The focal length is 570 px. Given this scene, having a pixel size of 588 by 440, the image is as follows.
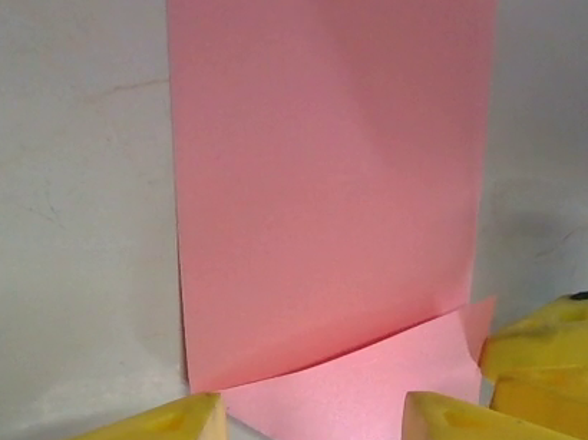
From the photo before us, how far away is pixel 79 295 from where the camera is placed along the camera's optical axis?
100mm

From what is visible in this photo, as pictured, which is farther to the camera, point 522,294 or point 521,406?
point 522,294

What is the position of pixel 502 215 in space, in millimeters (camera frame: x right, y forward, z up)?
(70, 187, 1)

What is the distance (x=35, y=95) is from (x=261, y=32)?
45 millimetres

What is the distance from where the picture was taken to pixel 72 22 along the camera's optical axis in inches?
3.54

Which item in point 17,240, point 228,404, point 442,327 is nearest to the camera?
point 17,240

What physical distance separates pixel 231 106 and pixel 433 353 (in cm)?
10.7

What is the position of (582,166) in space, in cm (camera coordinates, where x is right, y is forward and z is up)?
(11.4, 21.9, 2.1)

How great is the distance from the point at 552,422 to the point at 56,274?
0.118 metres

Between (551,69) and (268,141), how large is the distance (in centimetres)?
12.0

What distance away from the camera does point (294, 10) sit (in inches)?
4.59

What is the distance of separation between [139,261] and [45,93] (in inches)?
1.34

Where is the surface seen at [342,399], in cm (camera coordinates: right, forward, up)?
(1.3, 15.2, -4.8)

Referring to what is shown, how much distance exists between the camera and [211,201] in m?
0.113

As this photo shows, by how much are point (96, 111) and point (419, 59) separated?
0.085 metres

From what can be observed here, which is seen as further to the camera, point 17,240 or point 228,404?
point 228,404

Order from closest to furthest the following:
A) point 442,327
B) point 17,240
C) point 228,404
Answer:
point 17,240 → point 228,404 → point 442,327

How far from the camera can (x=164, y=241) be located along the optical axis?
0.109 m

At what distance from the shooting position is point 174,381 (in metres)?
0.117

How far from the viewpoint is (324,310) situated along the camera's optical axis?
14.1 centimetres

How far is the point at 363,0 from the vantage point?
12.8 cm

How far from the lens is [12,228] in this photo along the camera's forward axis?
9.1cm

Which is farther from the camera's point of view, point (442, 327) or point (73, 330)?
point (442, 327)
